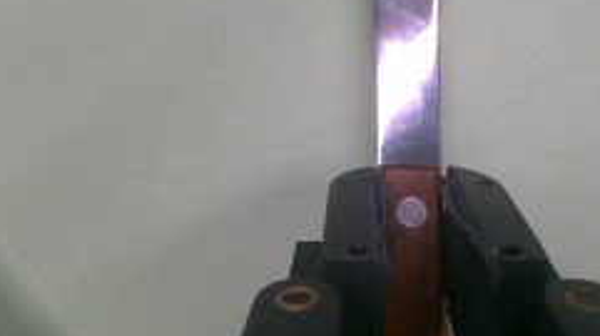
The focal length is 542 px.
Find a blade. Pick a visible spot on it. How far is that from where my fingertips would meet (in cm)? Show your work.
Where the fingertips would meet: at (402, 219), depth ~ 11.4 cm
Blade: at (406, 45), depth ~ 10.4 cm
Ahead = object depth - fingertip depth = 10.4 - 11.4 = -1.0 cm
Right of the fingertips ~ 0.0 cm
Down from the fingertips ~ -3.4 cm
Straight-line distance = sqrt(ahead**2 + right**2 + down**2) = sqrt((-1.0)**2 + 0.0**2 + (-3.4)**2) = 3.5 cm
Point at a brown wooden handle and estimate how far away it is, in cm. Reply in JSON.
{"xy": [409, 307], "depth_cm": 9.1}
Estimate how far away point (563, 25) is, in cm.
13.1
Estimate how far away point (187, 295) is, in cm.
11.1
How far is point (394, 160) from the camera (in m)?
0.100
